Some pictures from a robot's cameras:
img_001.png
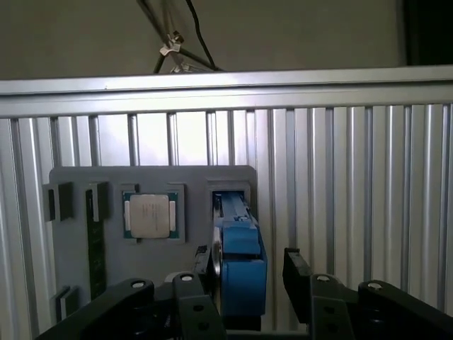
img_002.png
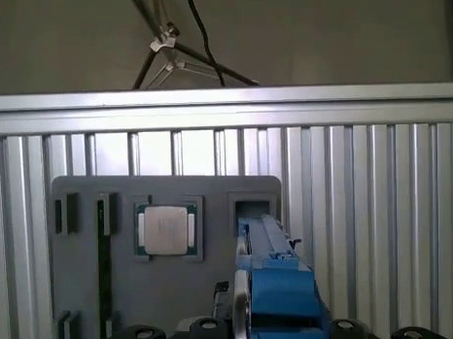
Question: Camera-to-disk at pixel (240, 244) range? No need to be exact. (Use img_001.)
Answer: ~15 centimetres.

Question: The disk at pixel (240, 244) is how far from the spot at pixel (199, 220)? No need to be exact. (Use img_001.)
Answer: ~14 centimetres.

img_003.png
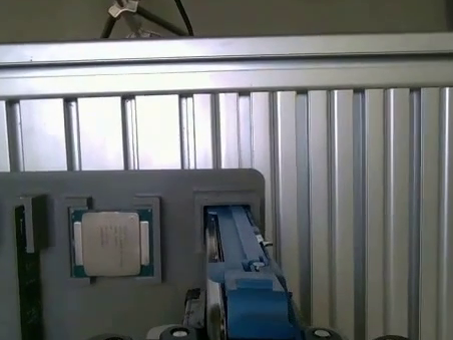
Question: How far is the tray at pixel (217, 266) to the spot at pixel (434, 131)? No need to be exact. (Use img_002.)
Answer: ~24 centimetres.

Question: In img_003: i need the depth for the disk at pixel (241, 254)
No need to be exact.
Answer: ~17 centimetres.

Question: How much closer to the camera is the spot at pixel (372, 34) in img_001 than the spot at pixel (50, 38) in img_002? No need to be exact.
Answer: 16 centimetres.

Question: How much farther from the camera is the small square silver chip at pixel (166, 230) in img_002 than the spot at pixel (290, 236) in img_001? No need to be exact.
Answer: 5 centimetres.

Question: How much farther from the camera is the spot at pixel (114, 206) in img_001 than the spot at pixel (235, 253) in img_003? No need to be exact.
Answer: 11 centimetres.

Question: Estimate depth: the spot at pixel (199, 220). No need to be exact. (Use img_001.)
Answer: ~28 centimetres.

